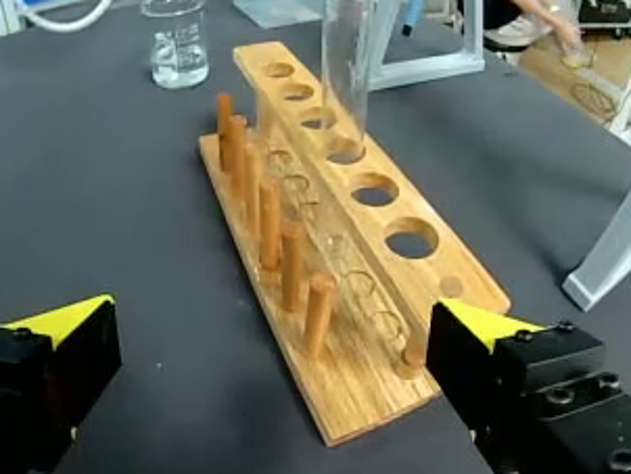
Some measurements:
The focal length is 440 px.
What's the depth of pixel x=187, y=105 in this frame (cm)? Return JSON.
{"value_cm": 38.4}

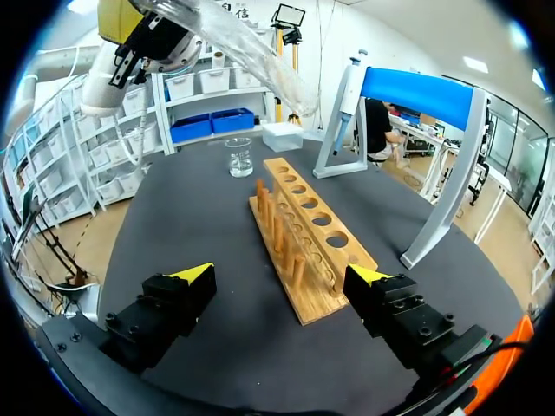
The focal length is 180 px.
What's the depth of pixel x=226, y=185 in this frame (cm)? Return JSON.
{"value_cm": 40.6}

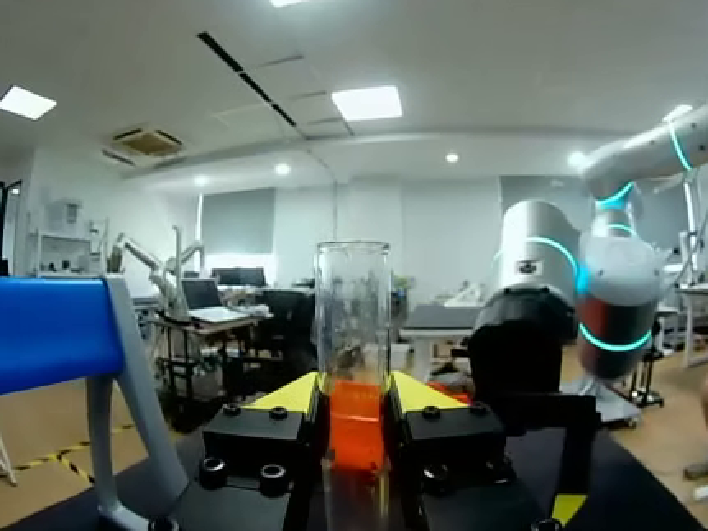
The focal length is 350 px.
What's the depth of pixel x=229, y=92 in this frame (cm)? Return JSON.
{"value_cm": 269.9}

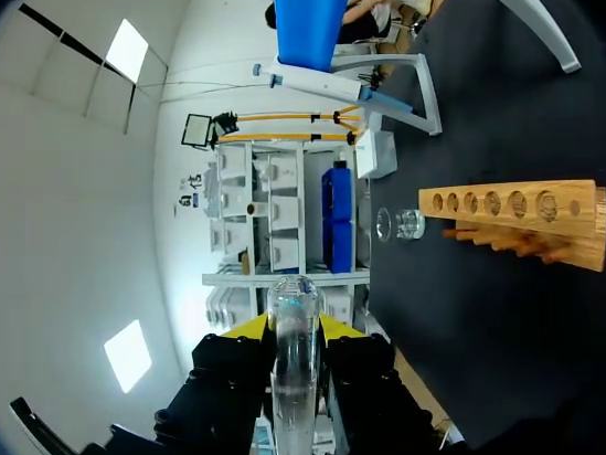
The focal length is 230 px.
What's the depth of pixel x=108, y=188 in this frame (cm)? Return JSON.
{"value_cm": 153.3}

